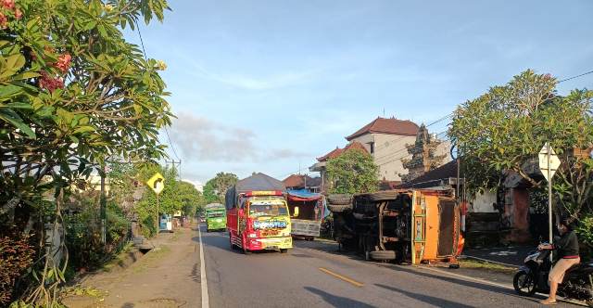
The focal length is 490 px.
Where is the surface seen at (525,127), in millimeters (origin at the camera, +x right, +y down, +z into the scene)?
(7189, -828, 15320)

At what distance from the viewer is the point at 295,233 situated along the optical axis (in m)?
29.8

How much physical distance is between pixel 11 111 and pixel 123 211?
24660 millimetres

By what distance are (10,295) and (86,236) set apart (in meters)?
7.35

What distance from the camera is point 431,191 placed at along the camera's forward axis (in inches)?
658

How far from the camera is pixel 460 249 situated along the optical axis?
16.7 meters

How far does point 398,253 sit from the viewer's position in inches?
664

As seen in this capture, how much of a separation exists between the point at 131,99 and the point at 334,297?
18.2ft

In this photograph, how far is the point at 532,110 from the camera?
17.0 meters

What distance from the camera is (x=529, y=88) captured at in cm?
1714

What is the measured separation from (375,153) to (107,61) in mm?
57528

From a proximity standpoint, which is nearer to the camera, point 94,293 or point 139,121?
point 139,121

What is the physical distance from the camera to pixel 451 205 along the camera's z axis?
16.5 meters

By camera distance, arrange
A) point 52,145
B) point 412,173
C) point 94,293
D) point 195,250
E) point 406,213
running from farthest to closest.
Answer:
1. point 412,173
2. point 195,250
3. point 406,213
4. point 94,293
5. point 52,145

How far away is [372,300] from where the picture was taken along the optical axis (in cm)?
956

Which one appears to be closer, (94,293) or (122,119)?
(122,119)

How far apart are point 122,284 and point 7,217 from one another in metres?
4.90

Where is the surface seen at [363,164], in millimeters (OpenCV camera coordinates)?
(5966, 946, 43406)

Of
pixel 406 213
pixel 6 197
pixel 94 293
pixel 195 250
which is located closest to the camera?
pixel 6 197

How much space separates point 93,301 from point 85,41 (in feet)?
16.7

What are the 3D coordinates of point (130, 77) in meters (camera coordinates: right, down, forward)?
(-2.56, -1.18, 7.53)

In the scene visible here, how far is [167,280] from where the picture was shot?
43.1 ft

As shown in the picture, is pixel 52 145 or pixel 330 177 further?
pixel 330 177
